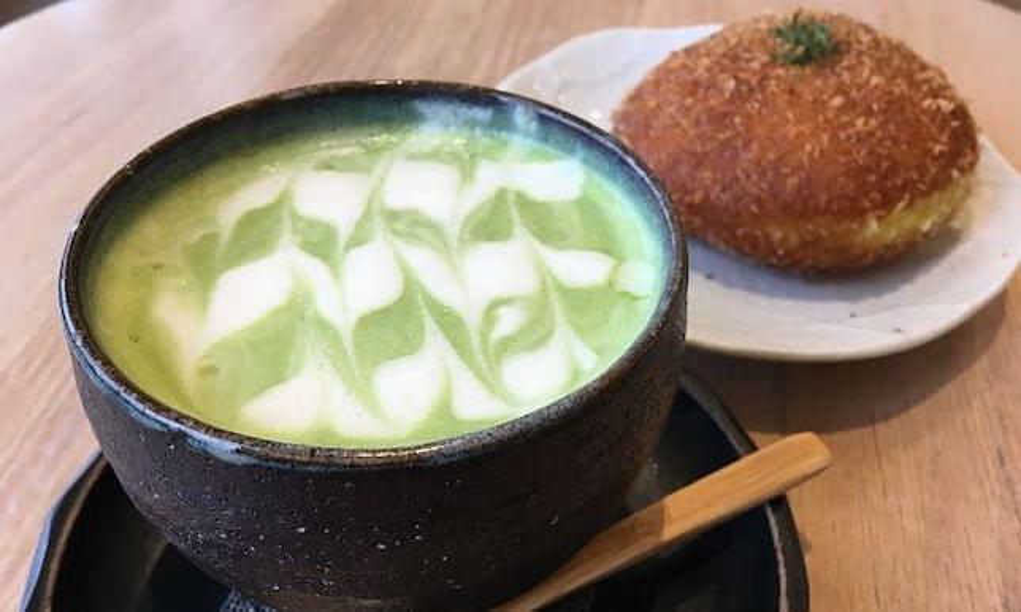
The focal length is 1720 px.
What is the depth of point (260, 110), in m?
0.338
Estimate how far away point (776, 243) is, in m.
0.436
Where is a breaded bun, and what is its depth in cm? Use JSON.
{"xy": [804, 145], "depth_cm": 43.6}
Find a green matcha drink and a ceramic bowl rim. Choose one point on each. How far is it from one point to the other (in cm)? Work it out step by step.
Green matcha drink: at (373, 286), depth: about 31.7 cm
Ceramic bowl rim: at (362, 455), depth: about 26.4 cm
Offset across the image: about 2.7 cm
Depth offset = 31.7 - 26.4 = 5.3 cm
Straight-line distance = sqrt(offset across the image^2 + depth offset^2) = sqrt(2.7^2 + 5.3^2) = 5.9 cm
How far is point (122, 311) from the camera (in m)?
0.306
